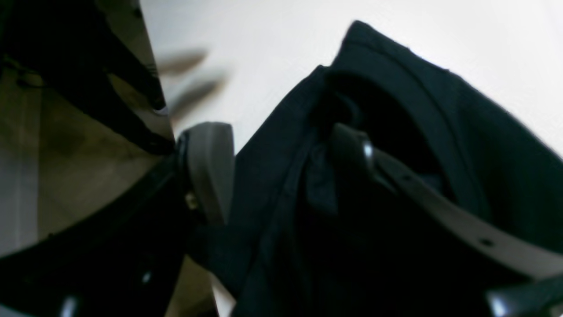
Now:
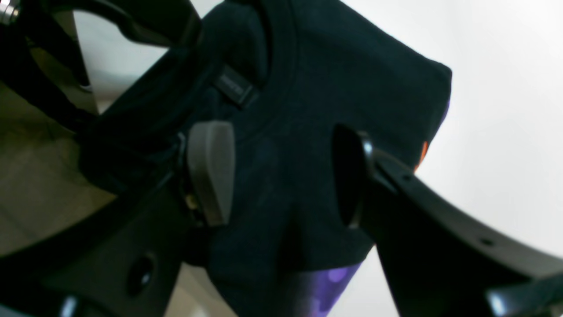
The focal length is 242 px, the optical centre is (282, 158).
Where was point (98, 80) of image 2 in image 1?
hidden
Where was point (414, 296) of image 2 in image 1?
on the gripper
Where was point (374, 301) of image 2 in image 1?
out of view
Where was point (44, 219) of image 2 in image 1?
hidden
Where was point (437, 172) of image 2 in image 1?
out of view
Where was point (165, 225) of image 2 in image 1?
on the gripper
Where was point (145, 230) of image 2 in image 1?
on the gripper
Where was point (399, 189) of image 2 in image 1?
on the gripper
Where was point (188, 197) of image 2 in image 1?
on the gripper
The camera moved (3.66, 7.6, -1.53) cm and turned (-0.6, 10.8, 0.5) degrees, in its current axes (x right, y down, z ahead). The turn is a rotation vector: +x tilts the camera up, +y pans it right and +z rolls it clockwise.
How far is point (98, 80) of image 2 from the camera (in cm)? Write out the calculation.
Match in image 1: hidden, so can't triangulate
Depth by eye ≈ 22.3 cm
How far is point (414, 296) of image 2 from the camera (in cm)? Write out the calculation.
Match in image 1: it moves with the camera, so can't triangulate
Depth by eye ≈ 6.6 cm
